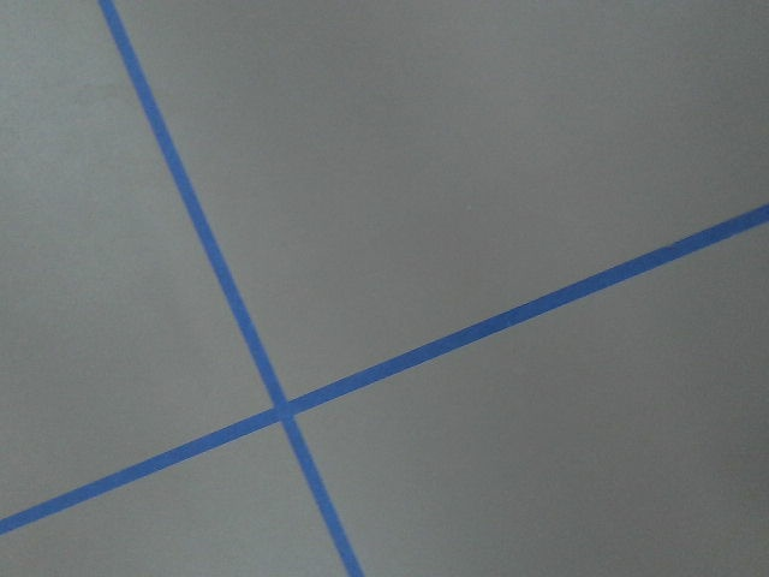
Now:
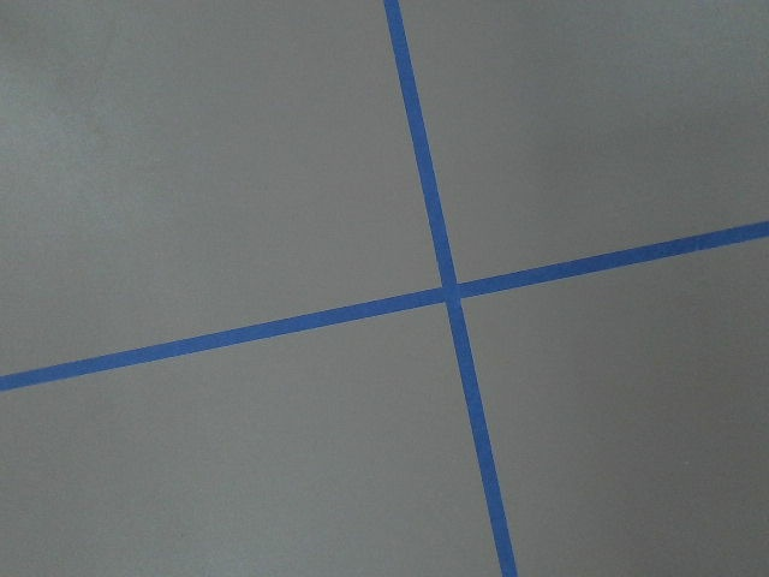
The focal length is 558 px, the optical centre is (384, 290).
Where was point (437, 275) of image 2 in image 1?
[267, 397]
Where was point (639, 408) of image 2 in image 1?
[486, 489]
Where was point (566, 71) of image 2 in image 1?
[350, 170]
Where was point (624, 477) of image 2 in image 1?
[484, 558]
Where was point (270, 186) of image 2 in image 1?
[99, 340]
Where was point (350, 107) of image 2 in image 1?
[154, 249]
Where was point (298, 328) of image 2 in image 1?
[153, 468]
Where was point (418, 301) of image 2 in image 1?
[257, 423]
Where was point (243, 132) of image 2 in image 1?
[63, 293]
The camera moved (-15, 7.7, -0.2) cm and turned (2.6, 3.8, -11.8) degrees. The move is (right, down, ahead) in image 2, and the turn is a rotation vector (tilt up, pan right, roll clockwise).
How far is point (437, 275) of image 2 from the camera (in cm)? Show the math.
Match in image 1: (267, 397)
Lens distortion: small
Corrected for the turn = (267, 397) rotated by (-2.6, -3.8, 11.8) degrees = (204, 395)
Disparity in x = 204 - 437 = -233 px
Pixels from centre = 204 - 384 = -180 px
Depth = (focal length · move right - pixels from centre · move ahead) / disparity = (558 · (-15) - (-180) · (-0.2)) / (-233) = (-8370 - 36) / (-233) = -8406 / (-233) = 36.1 cm
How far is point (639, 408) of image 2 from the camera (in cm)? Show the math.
Match in image 1: (486, 489)
Lens distortion: small
Corrected for the turn = (486, 489) rotated by (-2.6, -3.8, 11.8) degrees = (404, 529)
Disparity in x = 404 - 639 = -235 px
Pixels from centre = 404 - 384 = 20 px
Depth = (focal length · move right - pixels from centre · move ahead) / disparity = (558 · (-15) - 20 · (-0.2)) / (-235) = (-8370 - (-4)) / (-235) = -8366 / (-235) = 35.6 cm
